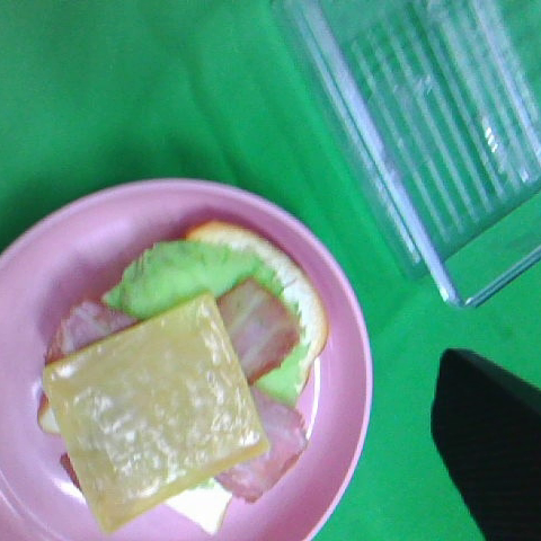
> Suppose the robot is aiming for the bacon strip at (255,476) but is positioned above the yellow cheese square by mistake. To fix this, should it move left or right?
Right
> Which way could the bacon strip slide in the image and risk hitting the yellow cheese square, left or right?
Left
